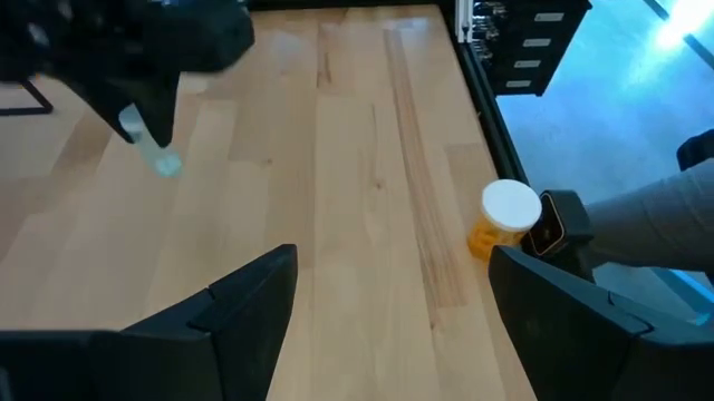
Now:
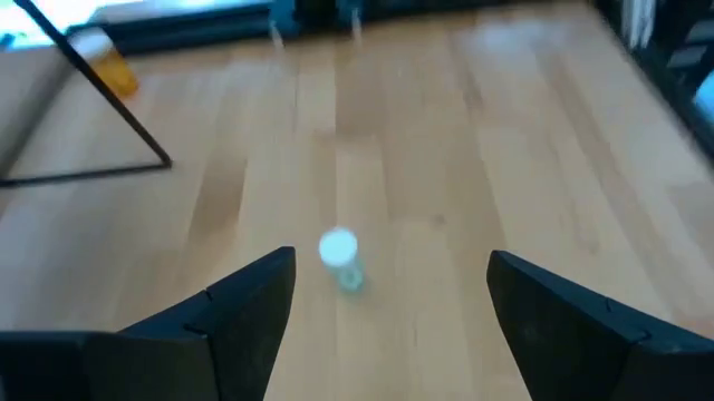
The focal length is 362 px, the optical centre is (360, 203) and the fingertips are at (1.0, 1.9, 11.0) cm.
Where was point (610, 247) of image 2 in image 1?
[392, 186]
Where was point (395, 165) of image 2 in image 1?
[245, 121]
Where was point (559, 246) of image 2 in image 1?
[354, 185]
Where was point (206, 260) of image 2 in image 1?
[66, 184]
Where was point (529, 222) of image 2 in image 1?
[337, 168]
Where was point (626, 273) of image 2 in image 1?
[397, 204]
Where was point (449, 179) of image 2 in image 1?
[285, 134]
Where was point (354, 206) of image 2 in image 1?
[202, 149]
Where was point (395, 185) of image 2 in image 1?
[241, 135]
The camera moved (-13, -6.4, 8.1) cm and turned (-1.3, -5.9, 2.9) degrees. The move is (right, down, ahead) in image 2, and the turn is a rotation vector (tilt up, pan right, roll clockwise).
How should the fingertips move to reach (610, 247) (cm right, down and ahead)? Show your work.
Same point in image 1: (392, 186)
Lens distortion: small
Corrected for the turn = (392, 186) rotated by (1.3, 5.9, -2.9) degrees = (429, 175)
Shift in x = 429 - 610 = -181 px
Pixels from centre = 429 - 360 = 69 px
Depth = (focal length × move right - pixels from centre × move ahead) / shift = (362 × (-13) - 69 × 8.1) / (-181) = (-4706 - 558.9) / (-181) = -5264.9 / (-181) = 29.1 cm
Right of the camera ≈ 20.4 cm
Down from the camera ≈ 3.6 cm
From the fingertips = (right, down, depth) - fingertips = (20.4, 3.6, 29.1) - (1.0, 1.9, 11.0) = (19.4, 1.7, 18.1) cm
Between the fingers? no
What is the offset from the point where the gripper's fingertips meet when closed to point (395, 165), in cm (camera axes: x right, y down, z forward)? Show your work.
Same point in image 1: (245, 121)
Lens distortion: small
Corrected for the turn = (245, 121) rotated by (1.3, 5.9, -2.9) degrees = (280, 120)
Shift in x = 280 - 395 = -115 px
Pixels from centre = 280 - 360 = -80 px
Depth = (focal length × move right - pixels from centre × move ahead) / shift = (362 × (-13) - (-80) × 8.1) / (-115) = (-4706 - (-648)) / (-115) = -4058 / (-115) = 35.3 cm
Right of the camera = (x - centre x) × depth / focal length = (395 - 360) × 35.3 / 362 = 3.4 cm
Down from the camera = (y - centre y) × depth / focal length = (165 - 203) × 35.3 / 362 = -3.7 cm
From the fingertips = (right, down, depth) - fingertips = (3.4, -3.7, 35.3) - (1.0, 1.9, 11.0) = (2.4, -5.6, 24.3) cm
Between the fingers? no
